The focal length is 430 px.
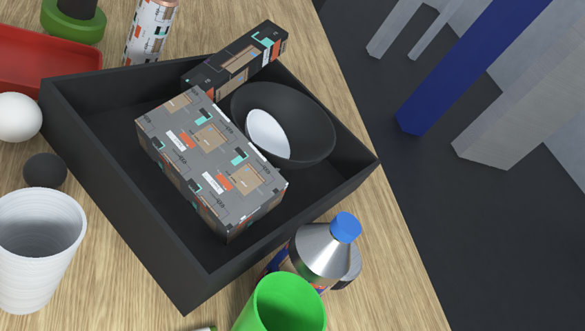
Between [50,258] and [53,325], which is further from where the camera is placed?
[53,325]

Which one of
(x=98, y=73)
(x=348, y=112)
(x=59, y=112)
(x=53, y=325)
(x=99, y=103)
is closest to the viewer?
(x=53, y=325)

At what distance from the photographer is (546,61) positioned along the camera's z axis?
2160mm

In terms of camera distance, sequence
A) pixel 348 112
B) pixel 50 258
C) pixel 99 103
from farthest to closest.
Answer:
pixel 348 112, pixel 99 103, pixel 50 258

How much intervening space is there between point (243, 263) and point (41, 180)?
9.07 inches

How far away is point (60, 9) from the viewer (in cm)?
63.8

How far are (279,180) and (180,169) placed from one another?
0.120 m

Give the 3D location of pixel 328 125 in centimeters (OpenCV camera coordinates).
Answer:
(5.6, -6.3, 68.0)

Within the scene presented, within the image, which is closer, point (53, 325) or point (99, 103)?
point (53, 325)

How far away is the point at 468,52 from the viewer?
6.859 feet

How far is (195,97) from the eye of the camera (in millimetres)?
566

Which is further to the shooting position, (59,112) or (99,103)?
(99,103)

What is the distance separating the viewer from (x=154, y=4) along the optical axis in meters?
0.602

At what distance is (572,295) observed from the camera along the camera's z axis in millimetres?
2118

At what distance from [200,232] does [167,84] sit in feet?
0.807

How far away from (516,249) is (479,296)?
54.2 centimetres

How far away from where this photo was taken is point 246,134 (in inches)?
23.85

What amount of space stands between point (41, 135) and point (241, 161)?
24.4cm

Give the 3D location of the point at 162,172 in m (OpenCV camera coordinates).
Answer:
(-0.173, 0.009, 0.576)

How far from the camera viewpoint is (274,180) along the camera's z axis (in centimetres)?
53.2

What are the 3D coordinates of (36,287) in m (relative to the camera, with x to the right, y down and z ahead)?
(-0.209, 0.100, 0.354)

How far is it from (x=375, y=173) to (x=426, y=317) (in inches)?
11.26

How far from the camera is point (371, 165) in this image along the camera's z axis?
699mm
